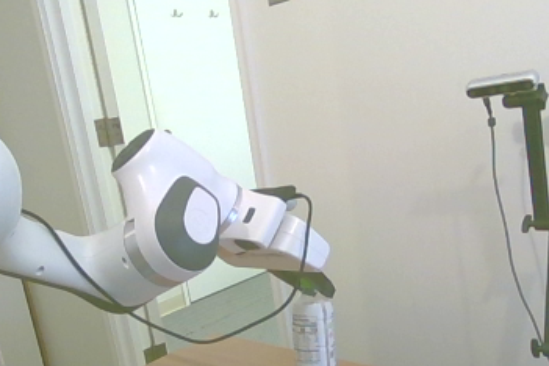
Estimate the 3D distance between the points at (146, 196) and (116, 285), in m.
0.106
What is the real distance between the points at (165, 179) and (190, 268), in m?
0.104
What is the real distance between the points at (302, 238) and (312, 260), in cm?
3.0
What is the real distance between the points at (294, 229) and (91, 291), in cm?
24.3
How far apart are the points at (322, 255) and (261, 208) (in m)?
0.095
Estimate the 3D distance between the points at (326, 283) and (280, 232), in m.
0.162
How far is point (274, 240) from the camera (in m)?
0.738
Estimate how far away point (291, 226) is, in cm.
74.2
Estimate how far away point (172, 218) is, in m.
0.640
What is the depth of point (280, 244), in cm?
73.5
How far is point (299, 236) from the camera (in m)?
0.744
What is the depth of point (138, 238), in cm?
64.9
